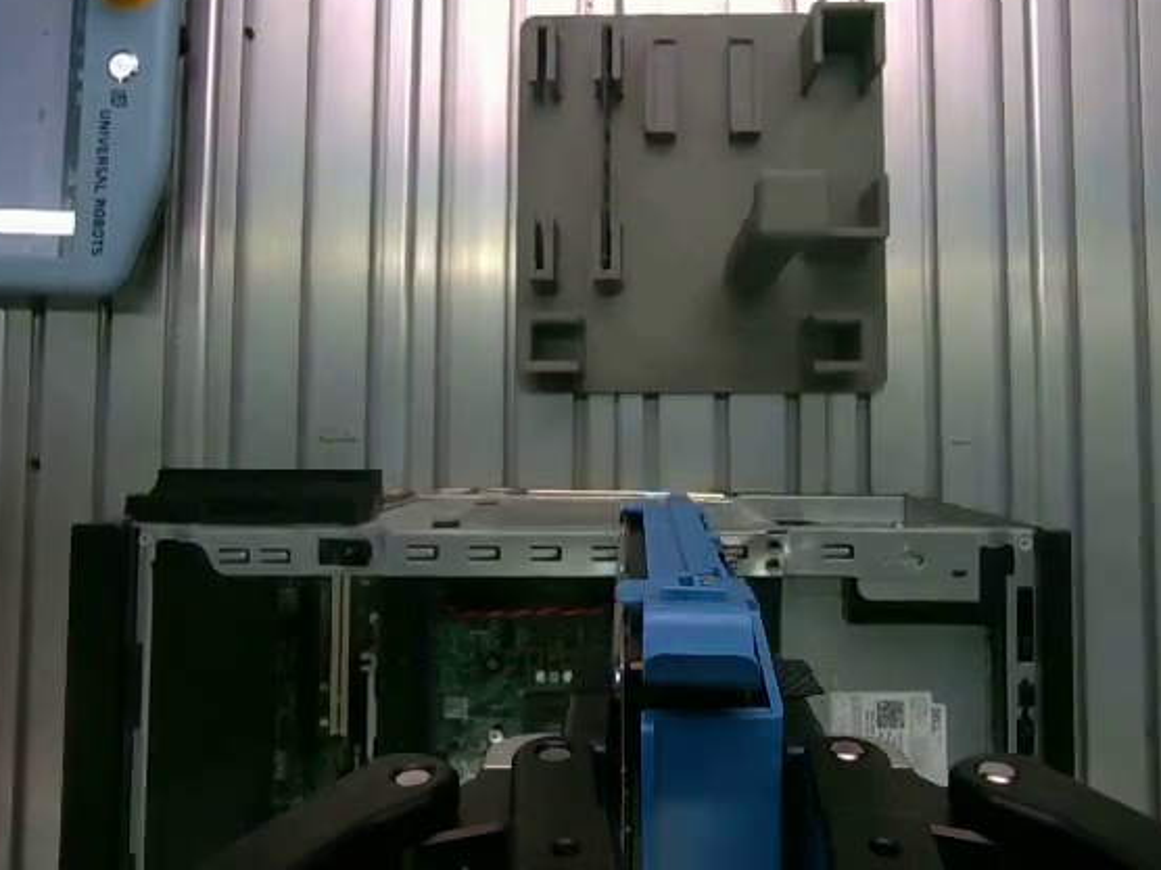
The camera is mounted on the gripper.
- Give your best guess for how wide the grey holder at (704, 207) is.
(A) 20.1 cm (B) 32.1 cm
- A
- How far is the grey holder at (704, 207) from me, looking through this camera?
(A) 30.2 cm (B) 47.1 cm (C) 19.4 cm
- B
